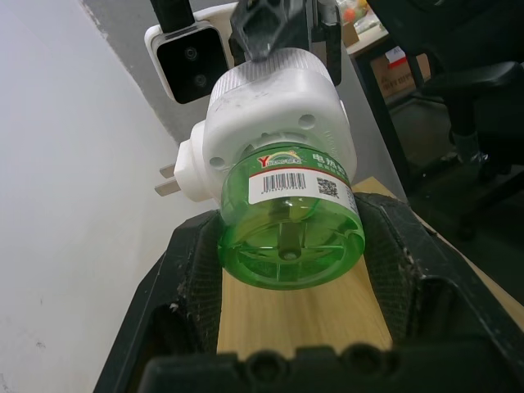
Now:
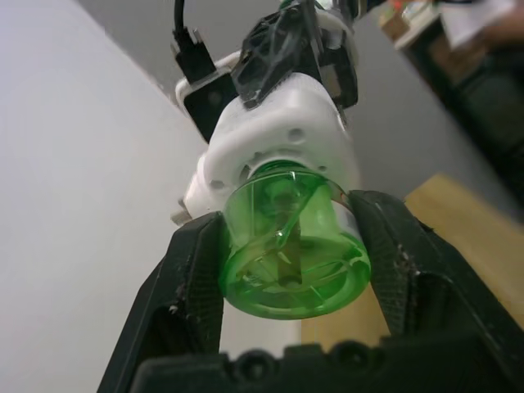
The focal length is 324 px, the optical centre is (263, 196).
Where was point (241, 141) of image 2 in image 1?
moved
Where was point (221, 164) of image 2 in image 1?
moved
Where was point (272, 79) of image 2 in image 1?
moved
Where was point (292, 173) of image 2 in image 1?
moved
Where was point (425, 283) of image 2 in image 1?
on the gripper
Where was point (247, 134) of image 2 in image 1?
moved
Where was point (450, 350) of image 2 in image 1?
on the gripper
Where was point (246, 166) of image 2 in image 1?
moved
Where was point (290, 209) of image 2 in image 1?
moved
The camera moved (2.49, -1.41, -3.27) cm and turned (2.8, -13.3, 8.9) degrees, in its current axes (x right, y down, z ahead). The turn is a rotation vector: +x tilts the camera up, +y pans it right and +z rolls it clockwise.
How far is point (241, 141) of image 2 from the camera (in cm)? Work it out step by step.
Same point in image 1: it moved, so can't triangulate
Depth by eye ≈ 10.8 cm
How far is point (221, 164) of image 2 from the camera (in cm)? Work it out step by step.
Same point in image 1: it moved, so can't triangulate
Depth by eye ≈ 11.3 cm
